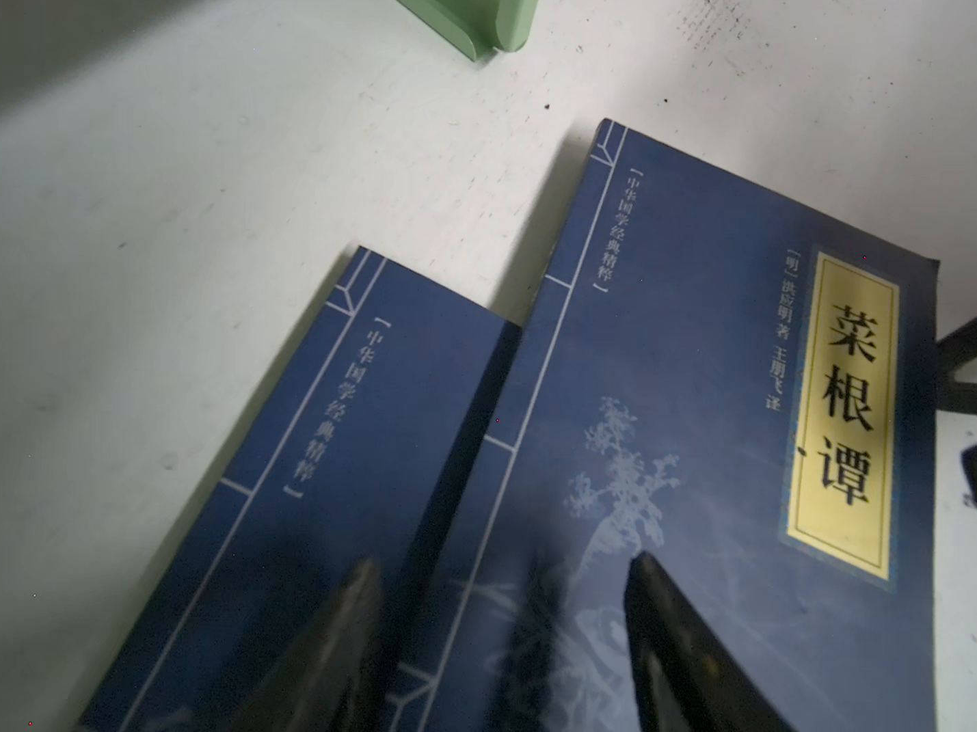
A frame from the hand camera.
the navy book at (x=712, y=428) left/right from fingers ... right 0.06 m
gripper advance to level with the navy book at (x=712, y=428) ... 0.04 m
the yellow label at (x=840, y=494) horizontal offset from tool tip ... right 0.10 m
forward reach from the fingertips to the yellow label ... 0.04 m
